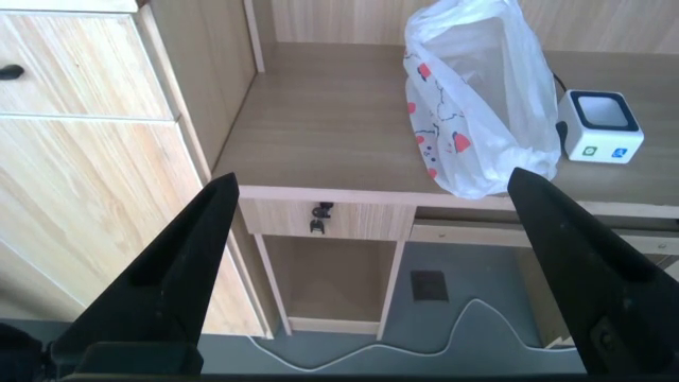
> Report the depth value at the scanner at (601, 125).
53.6 cm
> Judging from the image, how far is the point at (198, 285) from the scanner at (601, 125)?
63.5 cm
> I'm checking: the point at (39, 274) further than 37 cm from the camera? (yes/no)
Yes
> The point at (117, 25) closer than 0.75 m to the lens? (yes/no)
Yes
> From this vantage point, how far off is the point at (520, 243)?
61.4 cm
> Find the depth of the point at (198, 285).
10.0 cm
